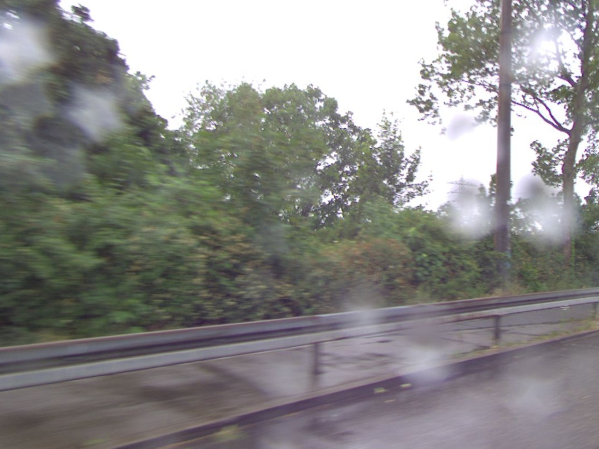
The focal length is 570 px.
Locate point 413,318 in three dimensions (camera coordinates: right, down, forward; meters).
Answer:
(1.51, 1.20, 7.44)

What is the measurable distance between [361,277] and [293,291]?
73.2 inches

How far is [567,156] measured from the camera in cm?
1944

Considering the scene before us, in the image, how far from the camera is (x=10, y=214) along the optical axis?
7.93 metres

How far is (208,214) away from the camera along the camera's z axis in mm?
10027

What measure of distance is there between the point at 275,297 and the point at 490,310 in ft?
12.3

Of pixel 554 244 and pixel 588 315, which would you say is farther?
pixel 554 244

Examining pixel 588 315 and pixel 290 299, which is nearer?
pixel 290 299

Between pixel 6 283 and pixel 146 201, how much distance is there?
2371 mm

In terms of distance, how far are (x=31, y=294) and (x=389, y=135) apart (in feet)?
63.9

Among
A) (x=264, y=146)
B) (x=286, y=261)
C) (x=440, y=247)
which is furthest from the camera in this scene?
(x=440, y=247)

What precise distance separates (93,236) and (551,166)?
16.5m

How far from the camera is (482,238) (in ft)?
55.9

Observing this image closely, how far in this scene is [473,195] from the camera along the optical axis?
18733mm

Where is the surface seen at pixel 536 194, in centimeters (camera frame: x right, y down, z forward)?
(844, -104, 1971)

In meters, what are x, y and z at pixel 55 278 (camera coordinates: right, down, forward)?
(-3.15, 0.69, 7.79)

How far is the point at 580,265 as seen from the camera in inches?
774

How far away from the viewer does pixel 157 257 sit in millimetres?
8788

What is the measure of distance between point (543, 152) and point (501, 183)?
4.95 metres

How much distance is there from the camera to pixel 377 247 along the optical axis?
505 inches

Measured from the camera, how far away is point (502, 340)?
8737 mm

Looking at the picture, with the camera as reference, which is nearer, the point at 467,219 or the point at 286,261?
the point at 286,261

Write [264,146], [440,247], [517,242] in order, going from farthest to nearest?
[517,242]
[440,247]
[264,146]
